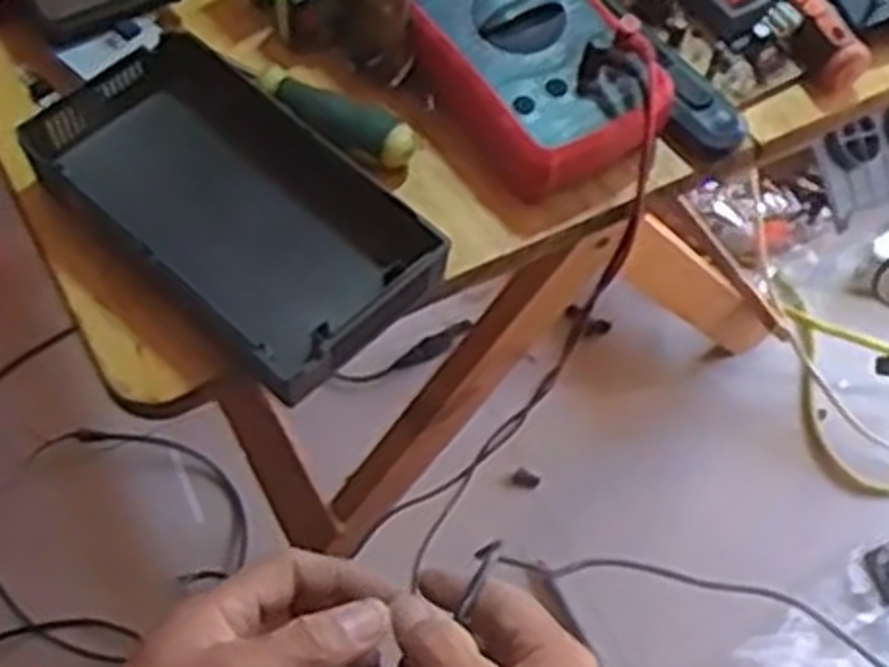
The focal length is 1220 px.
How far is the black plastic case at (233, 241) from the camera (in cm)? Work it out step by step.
Edge pixels: (94, 79), (381, 335)
Real span ≈ 17.6 cm
Span in the image = √((381 − 94)² + (335 − 79)²) = 385 px
Distance from the camera = focal length × real span ÷ span in the image = 1220 × 17.6 ÷ 385 = 55.8 cm
